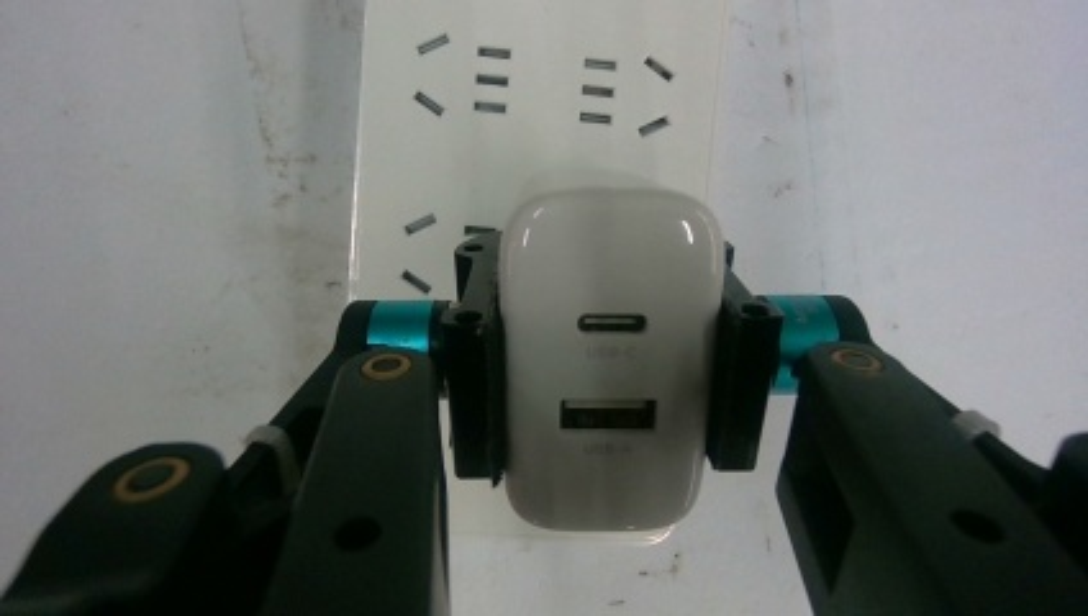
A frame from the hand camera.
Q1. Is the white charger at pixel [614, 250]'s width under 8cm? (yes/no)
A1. Yes

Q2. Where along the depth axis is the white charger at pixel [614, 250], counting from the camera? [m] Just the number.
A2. 0.09

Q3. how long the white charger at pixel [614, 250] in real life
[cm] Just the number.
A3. 6

